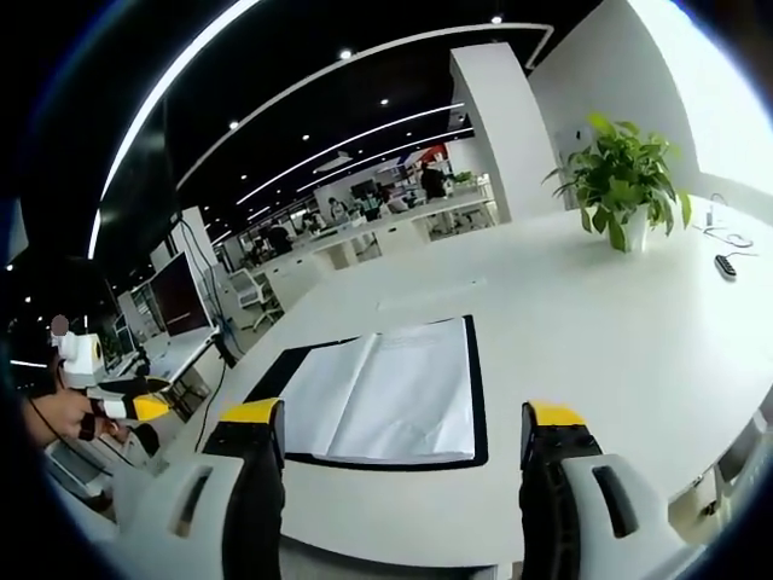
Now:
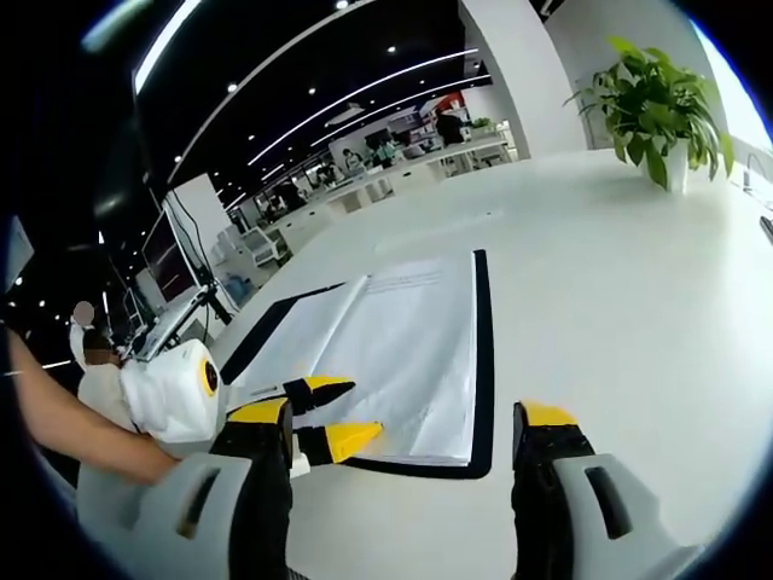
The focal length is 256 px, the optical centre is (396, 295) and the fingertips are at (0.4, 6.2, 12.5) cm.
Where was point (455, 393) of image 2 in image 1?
[460, 414]
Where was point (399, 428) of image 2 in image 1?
[421, 439]
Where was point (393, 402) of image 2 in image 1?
[413, 424]
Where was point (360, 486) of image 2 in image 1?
[384, 483]
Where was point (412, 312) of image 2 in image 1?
[421, 365]
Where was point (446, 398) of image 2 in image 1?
[454, 417]
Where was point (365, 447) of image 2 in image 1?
[395, 454]
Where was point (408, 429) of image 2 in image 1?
[428, 439]
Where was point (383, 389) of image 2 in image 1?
[404, 418]
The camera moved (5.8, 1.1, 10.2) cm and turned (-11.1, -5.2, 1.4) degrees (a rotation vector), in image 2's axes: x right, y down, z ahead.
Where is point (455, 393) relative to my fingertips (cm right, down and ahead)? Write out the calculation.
Match in image 1: (460, 414)
Lens distortion: too large to triangulate
Depth by eye ≈ 18.4 cm
Right of the camera ≈ 4.6 cm
Down from the camera ≈ 7.6 cm
Offset = (right, down, depth) − fingertips = (4.6, 7.6, 18.4) − (0.4, 6.2, 12.5) = (4.2, 1.4, 5.9) cm
Between the fingers? no
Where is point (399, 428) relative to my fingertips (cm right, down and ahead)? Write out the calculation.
Match in image 1: (421, 439)
Lens distortion: too large to triangulate
Depth by eye ≈ 17.7 cm
Right of the camera ≈ 0.2 cm
Down from the camera ≈ 10.2 cm
Offset = (right, down, depth) − fingertips = (0.2, 10.2, 17.7) − (0.4, 6.2, 12.5) = (-0.2, 4.0, 5.2) cm
Between the fingers? no
